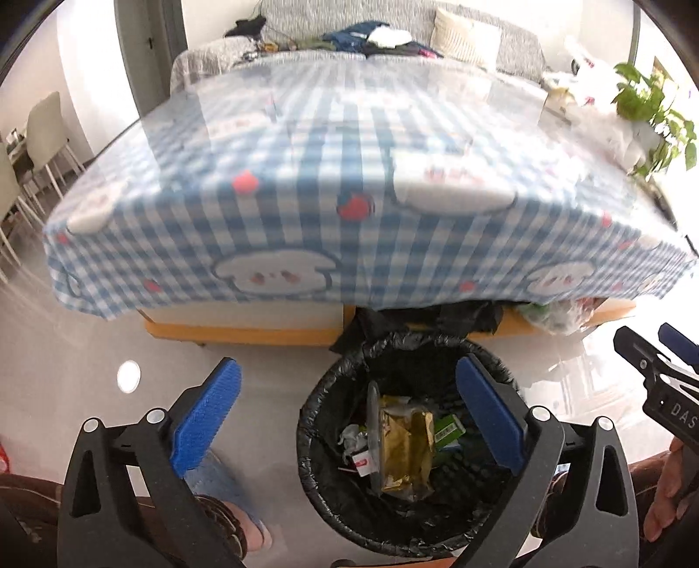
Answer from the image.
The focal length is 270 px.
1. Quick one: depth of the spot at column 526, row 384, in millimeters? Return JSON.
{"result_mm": 518}
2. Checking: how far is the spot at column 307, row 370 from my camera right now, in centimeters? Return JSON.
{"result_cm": 56.1}
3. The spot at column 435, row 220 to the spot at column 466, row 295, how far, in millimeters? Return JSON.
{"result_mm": 129}
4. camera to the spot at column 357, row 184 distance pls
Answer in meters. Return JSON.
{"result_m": 0.170}
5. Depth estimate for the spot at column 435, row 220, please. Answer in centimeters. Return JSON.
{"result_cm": 19.3}
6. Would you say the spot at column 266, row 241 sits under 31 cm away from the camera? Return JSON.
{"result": true}
